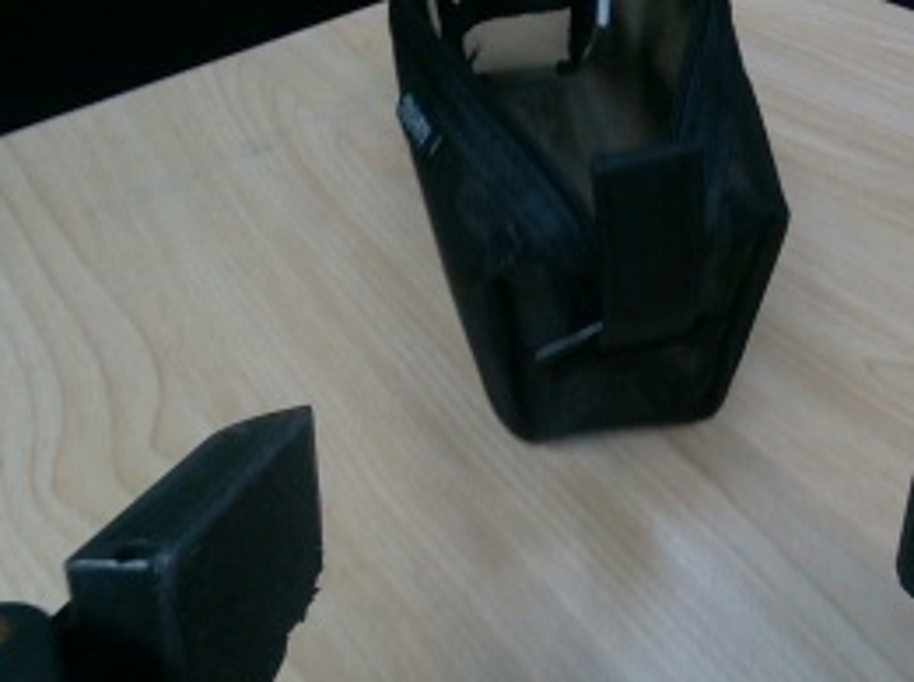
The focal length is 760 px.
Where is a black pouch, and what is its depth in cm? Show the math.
Pixel: (558, 253)
Edges: (432, 225), (776, 180)
Span in the image = sqrt((776 - 432)^2 + (225 - 180)^2) = 347 px
Real span ≈ 7.0 cm
Depth = focal length * real span / span in the image = 760 * 7.0 / 347 = 15.3 cm
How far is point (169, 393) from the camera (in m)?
0.209
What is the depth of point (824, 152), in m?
0.270
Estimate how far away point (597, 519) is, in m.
0.177
